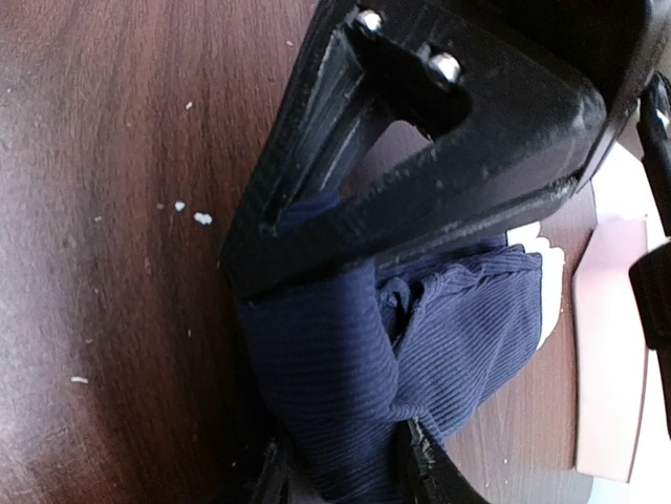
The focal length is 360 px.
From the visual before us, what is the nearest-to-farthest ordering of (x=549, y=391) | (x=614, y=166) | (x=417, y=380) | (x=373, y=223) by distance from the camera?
(x=373, y=223) < (x=417, y=380) < (x=549, y=391) < (x=614, y=166)

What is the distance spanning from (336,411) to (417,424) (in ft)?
0.086

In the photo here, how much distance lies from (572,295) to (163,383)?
1.155ft

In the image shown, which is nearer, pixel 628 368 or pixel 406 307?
pixel 406 307

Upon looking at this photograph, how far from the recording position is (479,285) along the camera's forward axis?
0.144 m

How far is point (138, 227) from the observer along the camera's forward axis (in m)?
0.076

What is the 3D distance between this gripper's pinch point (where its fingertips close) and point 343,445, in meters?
0.016

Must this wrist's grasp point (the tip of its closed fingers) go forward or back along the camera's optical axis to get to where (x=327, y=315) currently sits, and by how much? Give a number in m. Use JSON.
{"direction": "back", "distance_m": 0.021}

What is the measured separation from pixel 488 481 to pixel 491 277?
0.133 meters

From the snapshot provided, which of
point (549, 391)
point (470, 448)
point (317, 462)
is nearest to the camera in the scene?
point (317, 462)

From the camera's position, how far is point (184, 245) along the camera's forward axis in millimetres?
84

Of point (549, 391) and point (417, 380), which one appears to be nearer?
point (417, 380)

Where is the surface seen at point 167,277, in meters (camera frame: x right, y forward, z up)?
(-0.043, 0.080, -0.007)

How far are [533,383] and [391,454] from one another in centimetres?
19.2

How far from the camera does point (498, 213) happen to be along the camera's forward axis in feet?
0.222

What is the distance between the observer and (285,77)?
10.8 centimetres

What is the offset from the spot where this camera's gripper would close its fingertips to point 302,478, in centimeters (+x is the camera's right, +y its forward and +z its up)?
(-1.4, 0.5, -1.8)

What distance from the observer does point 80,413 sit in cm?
6.1

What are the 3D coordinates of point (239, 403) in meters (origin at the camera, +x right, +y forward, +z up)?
(-0.028, 0.088, -0.042)

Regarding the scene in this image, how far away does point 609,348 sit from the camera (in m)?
0.273

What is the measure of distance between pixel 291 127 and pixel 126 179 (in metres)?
0.043

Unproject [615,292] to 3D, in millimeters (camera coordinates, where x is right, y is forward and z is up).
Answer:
(254, 259, -39)

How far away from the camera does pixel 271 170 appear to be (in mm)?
74

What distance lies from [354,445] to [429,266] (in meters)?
0.069

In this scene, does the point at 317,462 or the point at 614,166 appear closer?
the point at 317,462

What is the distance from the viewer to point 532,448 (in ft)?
0.728

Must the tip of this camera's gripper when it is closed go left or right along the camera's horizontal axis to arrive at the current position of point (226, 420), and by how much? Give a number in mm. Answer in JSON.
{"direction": "left", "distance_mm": 32}
